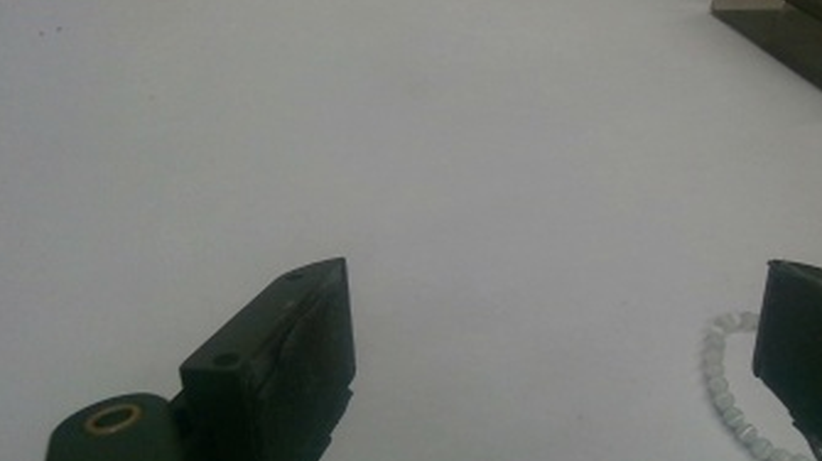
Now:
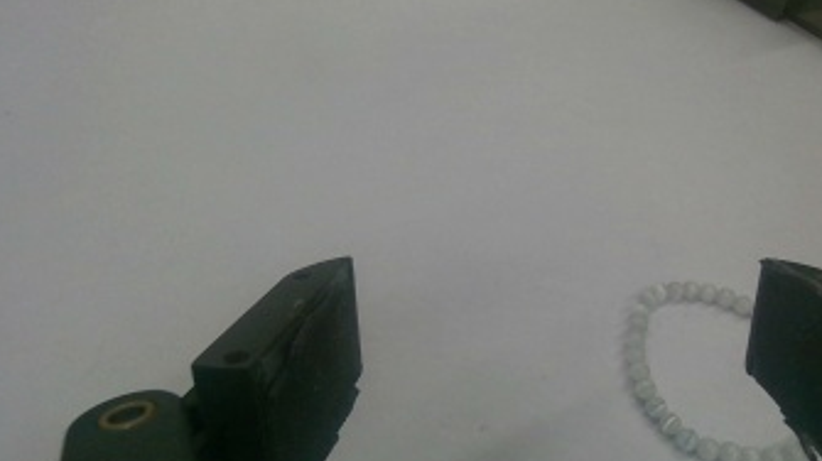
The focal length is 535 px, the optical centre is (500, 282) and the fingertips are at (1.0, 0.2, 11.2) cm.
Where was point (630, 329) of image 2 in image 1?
[709, 348]
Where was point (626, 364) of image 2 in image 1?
[706, 377]
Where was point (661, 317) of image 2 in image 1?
[734, 341]
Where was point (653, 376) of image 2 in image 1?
[732, 389]
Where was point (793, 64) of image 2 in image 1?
out of view
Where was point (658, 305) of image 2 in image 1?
[732, 331]
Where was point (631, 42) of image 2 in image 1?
[700, 99]
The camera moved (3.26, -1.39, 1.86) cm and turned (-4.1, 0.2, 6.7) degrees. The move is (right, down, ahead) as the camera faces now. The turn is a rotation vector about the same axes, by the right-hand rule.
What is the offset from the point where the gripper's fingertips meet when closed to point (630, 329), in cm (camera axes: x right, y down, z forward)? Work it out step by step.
In image 1: (709, 348)
Lens distortion: small
Corrected for the turn = (709, 348) rotated by (4.1, -0.2, -6.7) degrees = (710, 285)
Shift in x = 710 - 630 = 80 px
Pixels from centre = 710 - 500 = 210 px
Depth = (focal length · move right - pixels from centre · move ahead) / shift = (535 · 3.26 - 210 · 1.86) / 80 = (1744.1 - 390.6) / 80 = 1353.5 / 80 = 16.9 cm
Right of the camera = (x - centre x) · depth / focal length = (630 - 500) · 16.9 / 535 = 4.1 cm
Down from the camera = (y - centre y) · depth / focal length = (329 - 282) · 16.9 / 535 = 1.5 cm
Offset = (right, down, depth) - fingertips = (4.1, 1.5, 16.9) - (1.0, 0.2, 11.2) = (3.1, 1.3, 5.7) cm
Between the fingers? no
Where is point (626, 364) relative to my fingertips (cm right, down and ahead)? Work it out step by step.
In image 1: (706, 377)
Lens distortion: small
Corrected for the turn = (706, 377) rotated by (4.1, -0.2, -6.7) degrees = (709, 314)
Shift in x = 709 - 626 = 83 px
Pixels from centre = 709 - 500 = 209 px
Depth = (focal length · move right - pixels from centre · move ahead) / shift = (535 · 3.26 - 209 · 1.86) / 83 = (1744.1 - 388.74) / 83 = 1355.36 / 83 = 16.3 cm
Right of the camera = (x - centre x) · depth / focal length = (626 - 500) · 16.3 / 535 = 3.8 cm
Down from the camera = (y - centre y) · depth / focal length = (364 - 282) · 16.3 / 535 = 2.5 cm
Offset = (right, down, depth) - fingertips = (3.8, 2.5, 16.3) - (1.0, 0.2, 11.2) = (2.8, 2.3, 5.1) cm
Between the fingers? no
